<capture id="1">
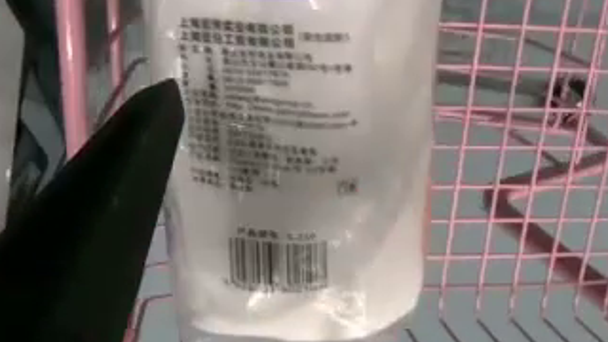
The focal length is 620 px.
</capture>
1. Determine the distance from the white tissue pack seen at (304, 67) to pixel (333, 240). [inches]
1.9 in.
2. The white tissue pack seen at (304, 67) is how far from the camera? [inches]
5.8 in.
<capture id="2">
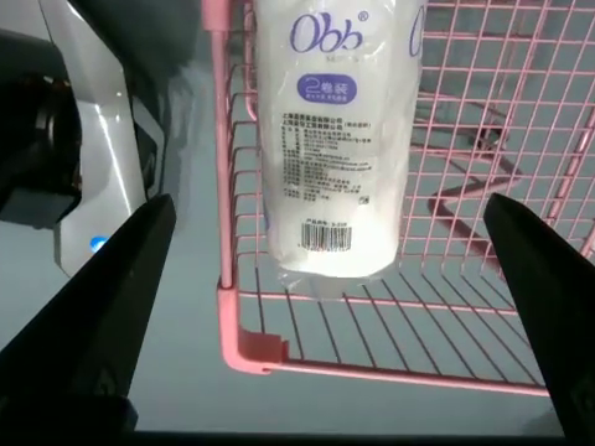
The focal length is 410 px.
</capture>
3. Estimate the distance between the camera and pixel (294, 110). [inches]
7.3 in.
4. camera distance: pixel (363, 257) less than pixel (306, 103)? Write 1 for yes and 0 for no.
0
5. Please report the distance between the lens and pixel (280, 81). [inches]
7.1 in.
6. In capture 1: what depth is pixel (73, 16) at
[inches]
6.8 in.
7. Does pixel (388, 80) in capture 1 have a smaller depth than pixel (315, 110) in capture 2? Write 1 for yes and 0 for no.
1
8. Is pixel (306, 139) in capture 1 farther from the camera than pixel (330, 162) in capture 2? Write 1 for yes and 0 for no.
0
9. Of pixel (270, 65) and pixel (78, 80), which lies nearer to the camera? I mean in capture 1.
Pixel (270, 65).
